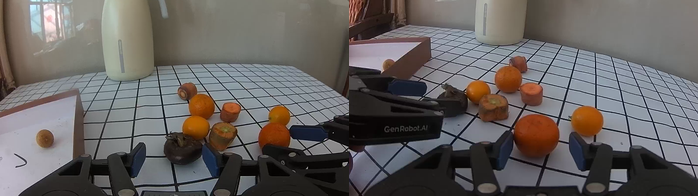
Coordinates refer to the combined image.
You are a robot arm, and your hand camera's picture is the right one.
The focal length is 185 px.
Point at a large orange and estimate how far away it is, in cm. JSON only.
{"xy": [536, 135], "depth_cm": 13.9}
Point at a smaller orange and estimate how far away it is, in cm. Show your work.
Pixel: (587, 121)
Opposite edges: (572, 113), (601, 129)
Size in the image = √((601 - 572)² + (129 - 113)²) = 33 px
Real size ≈ 3.7 cm
Depth = focal length × real size / size in the image = 185 × 3.7 / 33 = 20.7 cm
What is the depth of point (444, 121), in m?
0.20
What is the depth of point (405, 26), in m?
0.57
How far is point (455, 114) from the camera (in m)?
0.20
